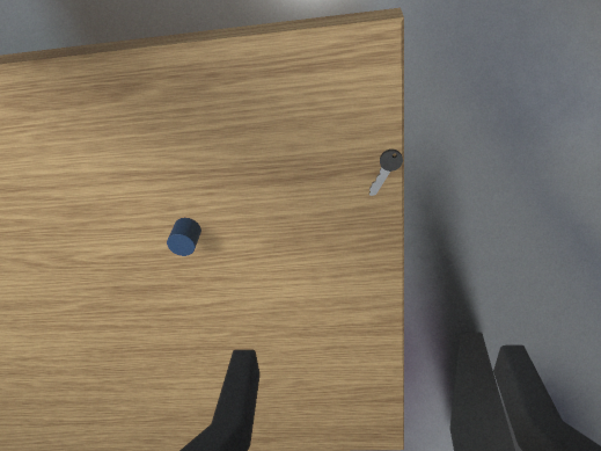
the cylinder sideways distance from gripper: left: 5 inches
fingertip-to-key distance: 11 inches
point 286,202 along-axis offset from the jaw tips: 10 inches
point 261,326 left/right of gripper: left
